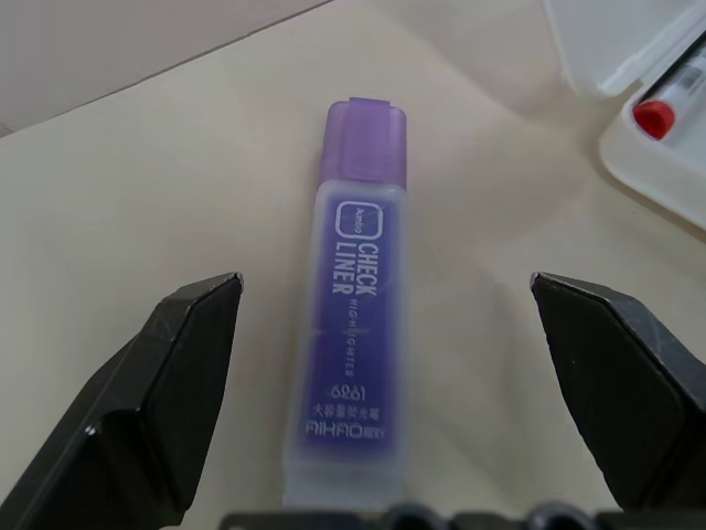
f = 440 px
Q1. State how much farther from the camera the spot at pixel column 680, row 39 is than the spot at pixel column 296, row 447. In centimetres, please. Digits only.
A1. 8.6

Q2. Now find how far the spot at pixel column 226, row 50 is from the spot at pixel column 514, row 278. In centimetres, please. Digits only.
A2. 14.4

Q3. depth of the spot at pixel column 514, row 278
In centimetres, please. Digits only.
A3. 12.2

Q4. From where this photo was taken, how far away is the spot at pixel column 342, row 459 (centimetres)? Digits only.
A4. 8.5

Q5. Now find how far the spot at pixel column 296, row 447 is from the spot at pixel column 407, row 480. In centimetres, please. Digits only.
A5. 2.7

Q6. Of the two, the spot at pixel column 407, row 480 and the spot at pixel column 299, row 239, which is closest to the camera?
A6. spot at pixel column 407, row 480

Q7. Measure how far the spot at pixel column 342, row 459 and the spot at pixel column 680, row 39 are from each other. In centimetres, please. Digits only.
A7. 20.5

